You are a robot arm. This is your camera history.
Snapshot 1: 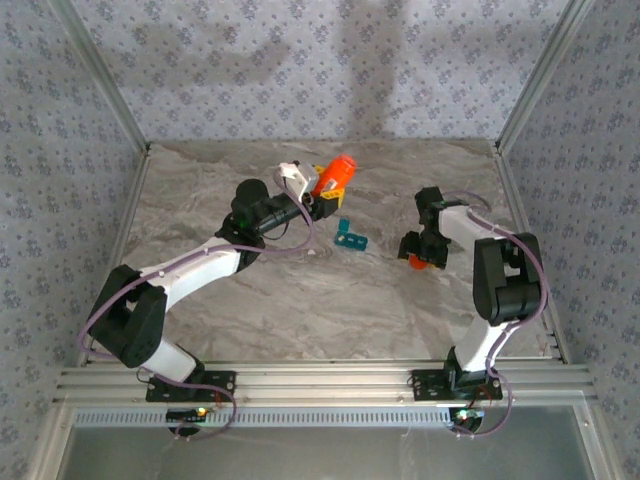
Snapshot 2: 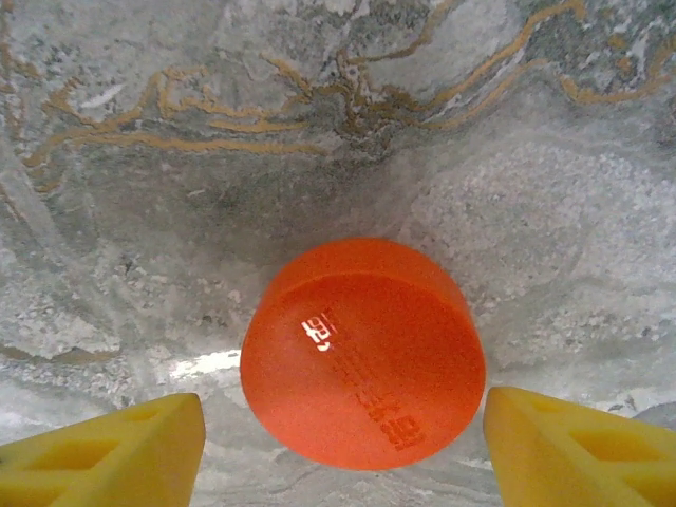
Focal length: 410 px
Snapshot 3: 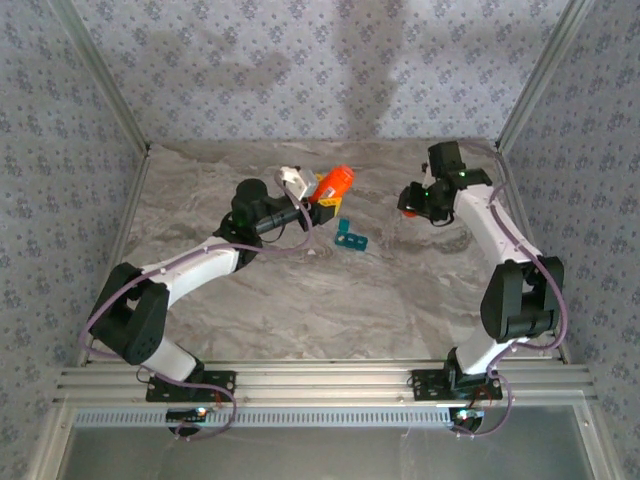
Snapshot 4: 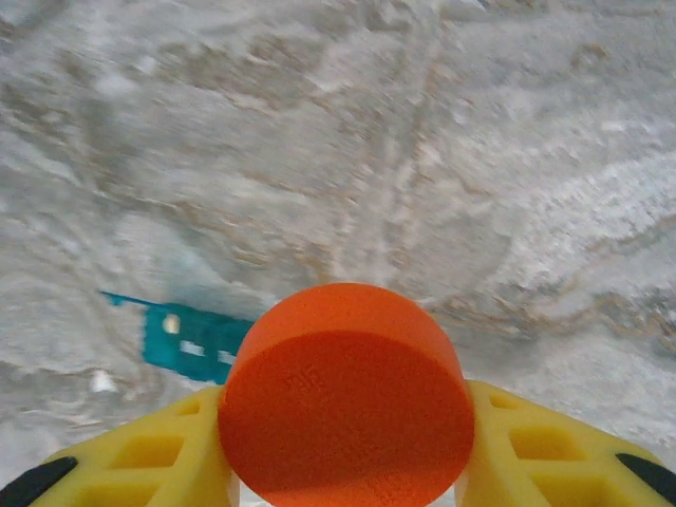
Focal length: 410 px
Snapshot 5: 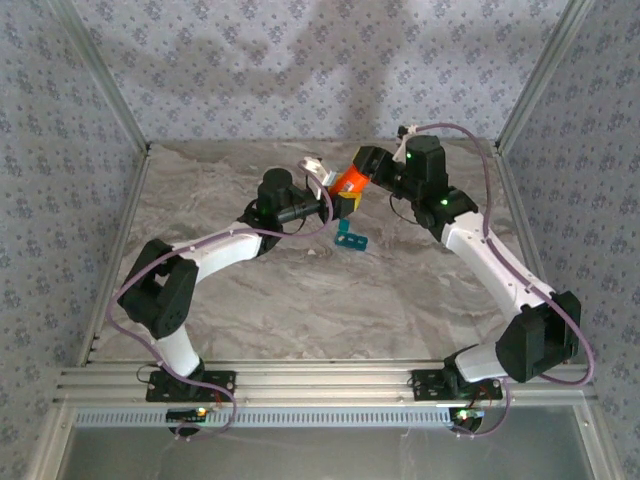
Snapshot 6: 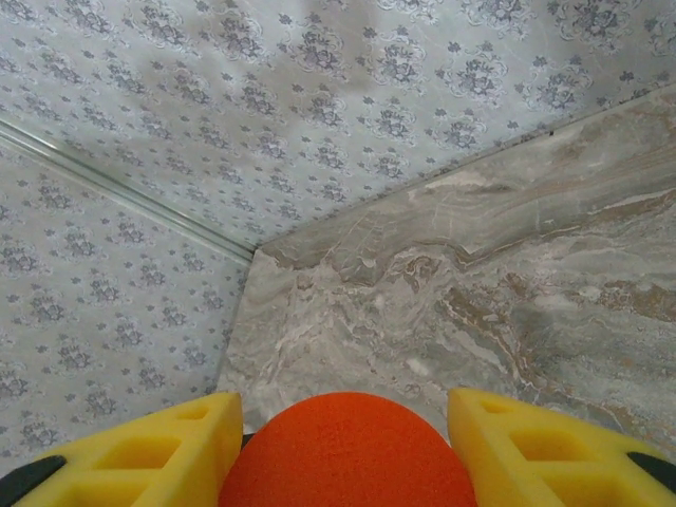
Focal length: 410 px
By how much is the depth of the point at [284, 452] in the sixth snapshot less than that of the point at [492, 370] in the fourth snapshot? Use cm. 14.4 centimeters
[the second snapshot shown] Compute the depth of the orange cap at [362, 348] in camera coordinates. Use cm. 8.1 centimeters
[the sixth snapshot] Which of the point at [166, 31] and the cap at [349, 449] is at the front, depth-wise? the cap at [349, 449]
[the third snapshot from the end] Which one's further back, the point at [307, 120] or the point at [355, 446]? the point at [307, 120]
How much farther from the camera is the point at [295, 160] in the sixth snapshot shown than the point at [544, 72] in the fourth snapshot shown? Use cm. 41.2 centimeters
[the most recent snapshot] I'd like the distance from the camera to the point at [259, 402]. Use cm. 63.1 centimeters
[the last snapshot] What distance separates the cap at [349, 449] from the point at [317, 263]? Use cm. 60.5 centimeters
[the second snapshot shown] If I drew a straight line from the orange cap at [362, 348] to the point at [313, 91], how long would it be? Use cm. 5.1 centimeters
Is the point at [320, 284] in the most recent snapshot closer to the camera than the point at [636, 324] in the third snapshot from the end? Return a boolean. false
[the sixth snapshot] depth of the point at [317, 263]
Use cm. 68.2 centimeters
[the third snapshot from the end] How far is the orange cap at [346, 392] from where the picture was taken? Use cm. 7.4 centimeters
